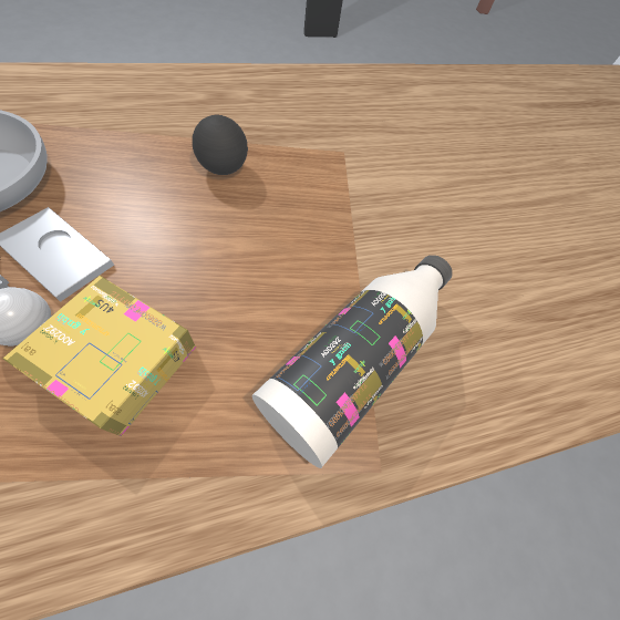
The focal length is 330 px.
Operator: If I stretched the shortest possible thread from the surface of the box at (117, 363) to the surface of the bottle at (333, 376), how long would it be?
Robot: 6.7 centimetres
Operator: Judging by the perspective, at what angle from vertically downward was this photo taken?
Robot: 29 degrees
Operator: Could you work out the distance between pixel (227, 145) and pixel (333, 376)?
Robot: 25.5 centimetres
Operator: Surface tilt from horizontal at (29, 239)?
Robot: 0 degrees
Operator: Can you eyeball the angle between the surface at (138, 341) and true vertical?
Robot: 90 degrees
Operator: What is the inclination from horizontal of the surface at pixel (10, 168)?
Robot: 0 degrees
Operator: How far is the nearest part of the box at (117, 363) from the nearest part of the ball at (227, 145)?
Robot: 15.8 centimetres
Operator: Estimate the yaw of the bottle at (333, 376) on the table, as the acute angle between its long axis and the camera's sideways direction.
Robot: 47 degrees
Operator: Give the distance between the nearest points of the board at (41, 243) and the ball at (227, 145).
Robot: 13.2 centimetres
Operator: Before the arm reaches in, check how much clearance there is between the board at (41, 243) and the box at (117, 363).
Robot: 2.9 centimetres
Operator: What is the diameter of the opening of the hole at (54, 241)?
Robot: 2.6 centimetres
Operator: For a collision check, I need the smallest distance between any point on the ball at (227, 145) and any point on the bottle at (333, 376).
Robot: 19.2 centimetres
